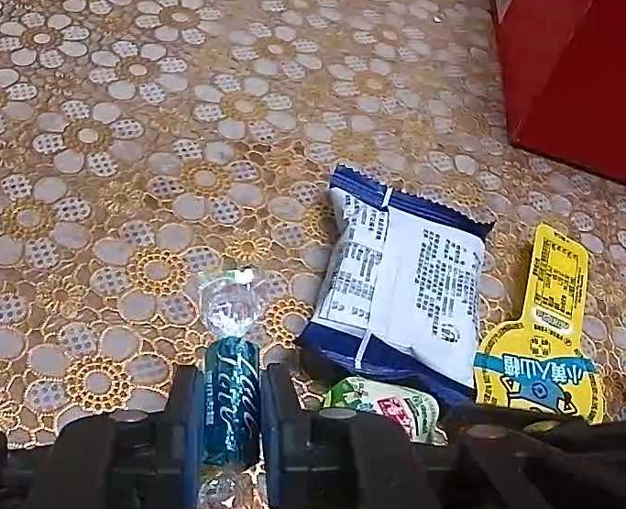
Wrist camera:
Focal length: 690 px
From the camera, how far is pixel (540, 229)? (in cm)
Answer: 26.5 cm
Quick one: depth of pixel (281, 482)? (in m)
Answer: 0.101 m
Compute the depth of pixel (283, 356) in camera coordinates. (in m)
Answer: 0.217 m
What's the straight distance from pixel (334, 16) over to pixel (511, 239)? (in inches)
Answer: 5.8 in
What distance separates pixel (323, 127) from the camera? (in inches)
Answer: 11.2 in
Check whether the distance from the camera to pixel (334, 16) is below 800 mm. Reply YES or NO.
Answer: YES
